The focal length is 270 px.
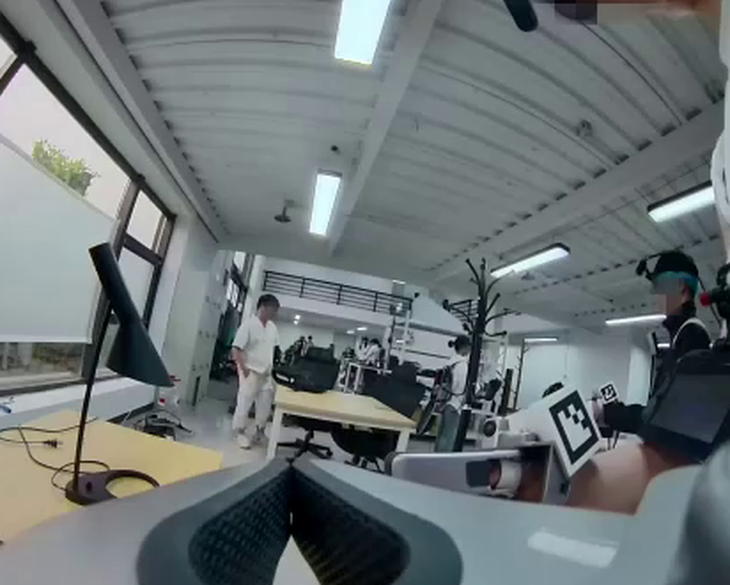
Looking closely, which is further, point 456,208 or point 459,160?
point 456,208

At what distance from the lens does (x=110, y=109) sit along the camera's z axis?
1.222 m

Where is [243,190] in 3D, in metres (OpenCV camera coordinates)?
(-1.440, -1.320, 3.031)

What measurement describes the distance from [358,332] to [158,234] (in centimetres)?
384.9

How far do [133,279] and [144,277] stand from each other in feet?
0.698

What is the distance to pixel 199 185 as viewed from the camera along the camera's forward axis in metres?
2.817

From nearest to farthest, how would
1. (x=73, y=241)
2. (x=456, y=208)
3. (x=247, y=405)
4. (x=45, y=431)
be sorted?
(x=45, y=431), (x=73, y=241), (x=247, y=405), (x=456, y=208)

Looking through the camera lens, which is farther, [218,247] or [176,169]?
[218,247]

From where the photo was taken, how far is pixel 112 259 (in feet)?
1.119

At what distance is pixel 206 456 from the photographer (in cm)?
61.9

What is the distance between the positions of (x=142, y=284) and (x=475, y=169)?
375.6cm

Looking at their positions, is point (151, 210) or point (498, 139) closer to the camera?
point (498, 139)

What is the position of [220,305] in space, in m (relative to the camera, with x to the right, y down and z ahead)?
(-2.074, 0.161, 3.493)

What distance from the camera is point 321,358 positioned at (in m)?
2.782

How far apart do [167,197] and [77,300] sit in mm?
1660

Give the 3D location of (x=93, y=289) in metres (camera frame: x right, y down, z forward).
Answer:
(-2.430, -0.106, 1.641)

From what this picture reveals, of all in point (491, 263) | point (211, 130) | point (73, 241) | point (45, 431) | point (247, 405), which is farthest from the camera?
point (491, 263)

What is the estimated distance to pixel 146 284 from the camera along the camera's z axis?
255.9 centimetres

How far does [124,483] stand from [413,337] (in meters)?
4.378

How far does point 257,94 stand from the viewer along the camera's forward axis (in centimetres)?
171.3

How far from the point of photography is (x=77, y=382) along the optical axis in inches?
54.75

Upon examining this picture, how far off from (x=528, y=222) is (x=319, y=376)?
9.312 ft

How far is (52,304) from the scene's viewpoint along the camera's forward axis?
3.802 feet
